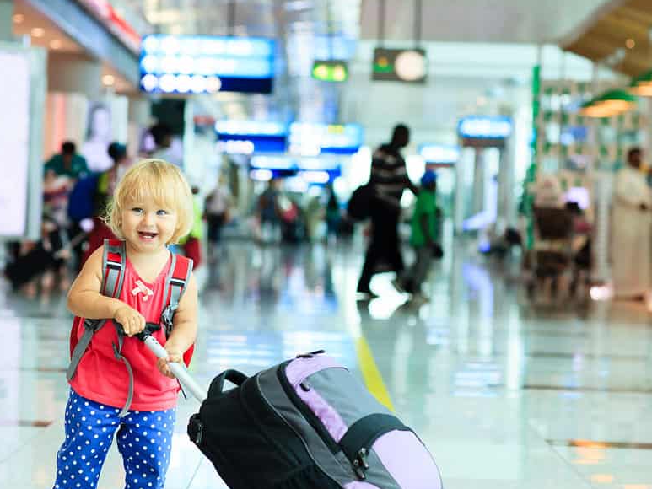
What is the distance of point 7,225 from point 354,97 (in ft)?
87.1

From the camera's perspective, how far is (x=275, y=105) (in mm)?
45634

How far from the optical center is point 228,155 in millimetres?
61286

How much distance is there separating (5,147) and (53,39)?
463 cm

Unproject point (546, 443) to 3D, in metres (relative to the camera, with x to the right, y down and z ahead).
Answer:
(0.85, 0.77, 5.29)

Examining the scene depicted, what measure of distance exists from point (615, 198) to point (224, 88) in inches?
220

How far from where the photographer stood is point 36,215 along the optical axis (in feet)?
52.4

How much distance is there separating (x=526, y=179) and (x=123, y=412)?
72.9 feet

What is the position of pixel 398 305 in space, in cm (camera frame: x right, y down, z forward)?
(71, 60, 1333)

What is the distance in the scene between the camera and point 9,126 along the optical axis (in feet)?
52.0

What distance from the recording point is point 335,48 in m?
28.2

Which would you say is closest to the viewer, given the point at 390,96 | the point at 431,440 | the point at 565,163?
the point at 431,440

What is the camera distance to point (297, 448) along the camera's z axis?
304 centimetres

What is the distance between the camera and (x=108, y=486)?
4121 mm

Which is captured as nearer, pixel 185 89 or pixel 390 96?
pixel 185 89

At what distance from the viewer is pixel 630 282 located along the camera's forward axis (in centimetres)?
1586

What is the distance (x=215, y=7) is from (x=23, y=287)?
10.8m

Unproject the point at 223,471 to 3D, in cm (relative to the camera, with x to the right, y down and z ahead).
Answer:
(-24, 53, 316)

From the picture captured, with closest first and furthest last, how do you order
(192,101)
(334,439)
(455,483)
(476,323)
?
1. (334,439)
2. (455,483)
3. (476,323)
4. (192,101)

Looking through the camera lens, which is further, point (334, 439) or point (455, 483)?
point (455, 483)

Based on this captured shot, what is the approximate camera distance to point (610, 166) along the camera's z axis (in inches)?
882

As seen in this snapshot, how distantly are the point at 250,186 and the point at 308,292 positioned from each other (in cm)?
6280

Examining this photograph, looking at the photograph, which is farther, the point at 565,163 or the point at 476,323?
the point at 565,163
